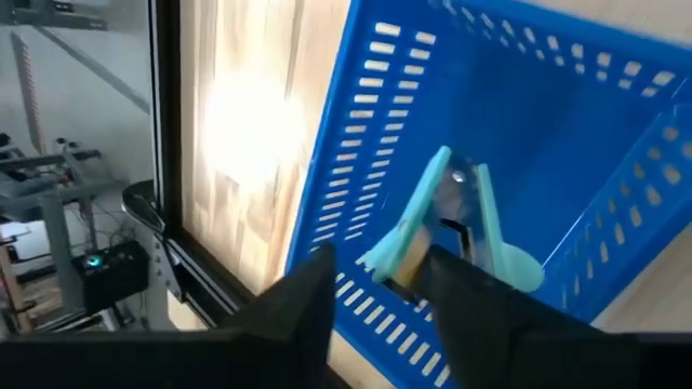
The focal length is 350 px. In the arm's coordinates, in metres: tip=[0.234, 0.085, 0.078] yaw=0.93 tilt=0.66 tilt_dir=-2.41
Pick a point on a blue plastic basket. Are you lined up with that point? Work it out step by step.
Blue plastic basket: pixel (551, 95)
Where the gripper would land if lowered straight down: (492, 193)
Gap right in the picture ≈ 0.025 m
Gap up in the picture ≈ 0.054 m
Picture right, in the arm's axes = (cos(yaw), sin(yaw)) = (cos(0.93), sin(0.93)) = (0.598, 0.802)
Picture up, in the arm's axes = (-sin(yaw), cos(yaw)) = (-0.802, 0.598)
Move = gap right × picture right + gap up × picture up = 0.025 × (0.598, 0.802) + 0.054 × (-0.802, 0.598) = (-0.028, 0.052) m
Target = tip + move = (0.234, 0.085) + (-0.028, 0.052) = (0.206, 0.137) m
Length of the move = √((-0.028)² + 0.052²) = 0.059 m
Lined up (within 0.02 m)? 0.059 ≥ 0.02, so no
